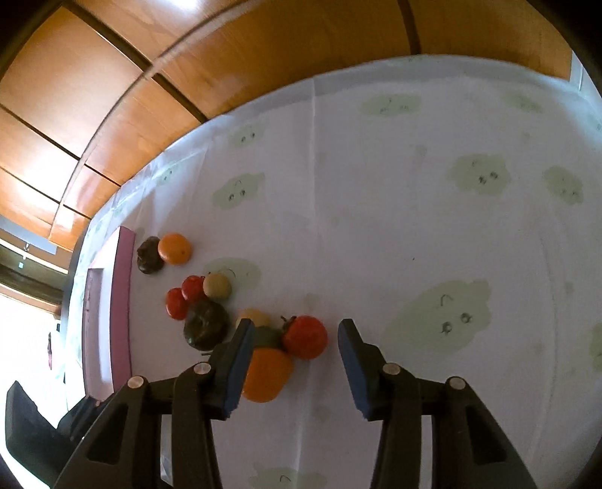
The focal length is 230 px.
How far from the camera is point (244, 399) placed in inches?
6.03

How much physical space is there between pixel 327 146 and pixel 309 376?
0.195 meters

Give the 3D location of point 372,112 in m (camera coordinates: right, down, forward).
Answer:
(0.077, -0.153, 0.189)

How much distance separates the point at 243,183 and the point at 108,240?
28.2 centimetres

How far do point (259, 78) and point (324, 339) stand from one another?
36.5 centimetres

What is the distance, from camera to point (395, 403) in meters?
0.061

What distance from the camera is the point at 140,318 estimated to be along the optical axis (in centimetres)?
23.8

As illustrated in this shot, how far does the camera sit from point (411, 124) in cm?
16.7

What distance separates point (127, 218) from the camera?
0.354m

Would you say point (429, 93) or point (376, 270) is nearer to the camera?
point (376, 270)

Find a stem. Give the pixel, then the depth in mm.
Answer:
[288,322], 139 mm

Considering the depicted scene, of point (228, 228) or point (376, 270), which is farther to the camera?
point (228, 228)

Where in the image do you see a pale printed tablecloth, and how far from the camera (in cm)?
(376,226), 15.6 cm

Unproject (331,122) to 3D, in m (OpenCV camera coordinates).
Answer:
(0.036, -0.145, 0.206)

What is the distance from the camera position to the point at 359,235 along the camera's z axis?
0.522ft

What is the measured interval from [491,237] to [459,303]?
5.4cm

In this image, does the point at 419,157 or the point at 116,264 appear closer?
the point at 419,157

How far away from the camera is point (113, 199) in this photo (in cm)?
47.5

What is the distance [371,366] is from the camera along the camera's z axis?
81 mm
